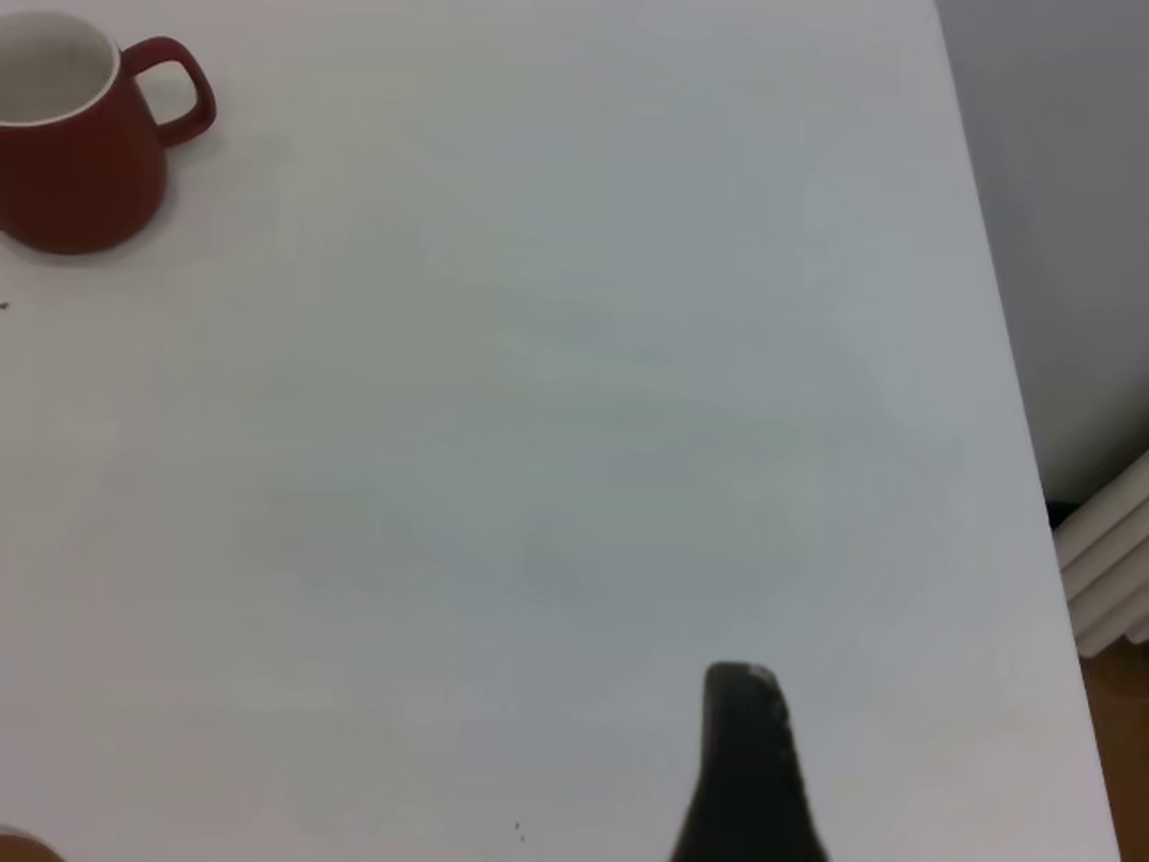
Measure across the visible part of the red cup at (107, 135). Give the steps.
Actual span ≈ 10.1 cm
Edge pixels: (107, 38), (107, 246)
Span in pixels = 246 - 38 = 208 px
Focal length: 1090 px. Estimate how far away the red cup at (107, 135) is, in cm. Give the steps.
Distance from the camera = focal length × actual span / span in pixels = 1090 × 10.1 / 208 = 52.9 cm
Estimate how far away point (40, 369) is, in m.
0.528
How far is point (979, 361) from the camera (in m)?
0.578
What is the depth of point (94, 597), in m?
0.475
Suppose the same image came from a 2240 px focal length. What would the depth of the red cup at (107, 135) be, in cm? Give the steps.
Distance from the camera = focal length × actual span / span in pixels = 2240 × 10.1 / 208 = 108.8 cm
